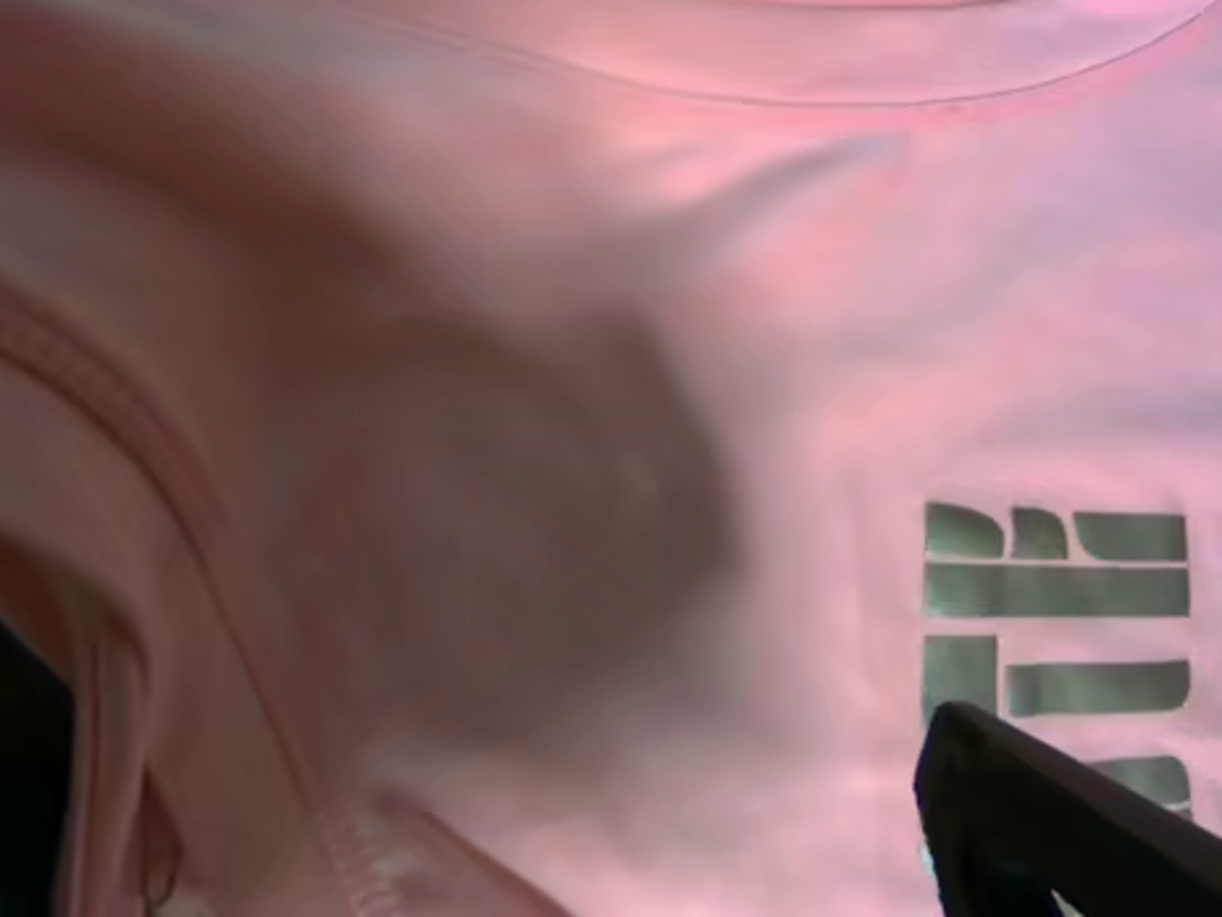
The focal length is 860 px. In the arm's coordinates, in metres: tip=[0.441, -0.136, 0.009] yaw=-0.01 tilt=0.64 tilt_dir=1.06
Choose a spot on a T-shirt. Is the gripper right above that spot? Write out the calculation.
T-shirt: pixel (568, 379)
Going straight down, the gripper lands at: (440, 713)
Offset right in the picture ≈ 0.019 m
Offset up in the picture ≈ 0.045 m
Picture right, in the arm's axes = (cos(yaw), sin(yaw)) = (cos(-0.01), sin(-0.01)) = (1.000, -0.010)
Picture up, in the arm's axes = (-sin(yaw), cos(yaw)) = (0.010, 1.000)
Move = offset right · picture right + offset up · picture up = 0.019 · (1.000, -0.010) + 0.045 · (0.010, 1.000) = (0.019, 0.045) m
Target = tip + move = (0.441, -0.136) + (0.019, 0.045) = (0.460, -0.091) m
Distance to move = √(0.019² + 0.045²) = 0.049 m
Lined up (within 0.02 m)? 0.049 ≥ 0.02, so no
